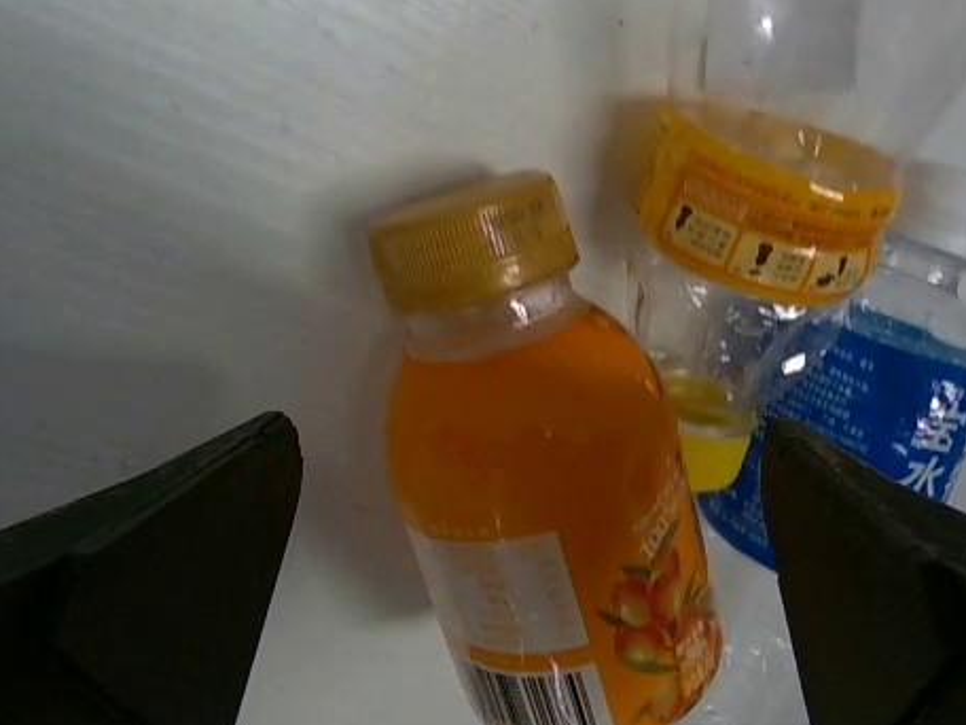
the blue-labelled bottle at [899, 395] left-right relation to gripper = right
the blue-labelled bottle at [899, 395] forward distance from tips along the gripper's axis = 3.9cm
